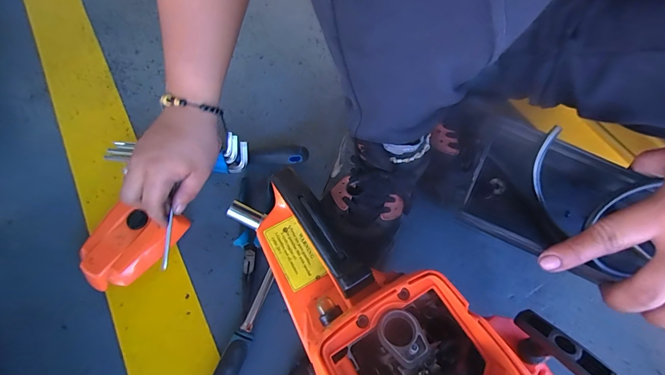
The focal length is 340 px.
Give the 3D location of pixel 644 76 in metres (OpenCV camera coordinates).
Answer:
(0.259, -0.092, 0.278)

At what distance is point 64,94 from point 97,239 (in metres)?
0.296

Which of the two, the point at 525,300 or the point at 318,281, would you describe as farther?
the point at 525,300

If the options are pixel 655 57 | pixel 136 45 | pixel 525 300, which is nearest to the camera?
pixel 655 57

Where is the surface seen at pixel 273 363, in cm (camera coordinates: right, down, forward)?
(-7.1, 21.3, 40.5)

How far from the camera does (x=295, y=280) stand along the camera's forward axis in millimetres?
363

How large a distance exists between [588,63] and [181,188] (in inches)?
16.57

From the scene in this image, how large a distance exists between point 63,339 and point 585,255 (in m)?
0.566

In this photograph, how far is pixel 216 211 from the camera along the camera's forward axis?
0.482m

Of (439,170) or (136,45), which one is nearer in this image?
(439,170)

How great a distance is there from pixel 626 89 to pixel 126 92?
681mm

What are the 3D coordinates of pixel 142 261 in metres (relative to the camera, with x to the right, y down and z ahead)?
(-0.247, 0.096, 0.436)

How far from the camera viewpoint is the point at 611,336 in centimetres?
42.0

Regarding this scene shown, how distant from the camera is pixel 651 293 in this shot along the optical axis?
208mm

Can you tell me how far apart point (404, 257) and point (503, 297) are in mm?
137

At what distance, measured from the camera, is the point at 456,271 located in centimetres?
45.3

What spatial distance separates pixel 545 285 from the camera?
447mm

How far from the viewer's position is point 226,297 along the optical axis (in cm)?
44.2

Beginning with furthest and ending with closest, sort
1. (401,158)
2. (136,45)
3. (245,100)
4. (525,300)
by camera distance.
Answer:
1. (136,45)
2. (245,100)
3. (525,300)
4. (401,158)

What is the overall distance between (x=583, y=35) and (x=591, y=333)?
0.356m

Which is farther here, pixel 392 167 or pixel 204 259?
pixel 204 259

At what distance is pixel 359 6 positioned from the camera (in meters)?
0.172

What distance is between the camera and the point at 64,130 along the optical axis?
1.739 feet
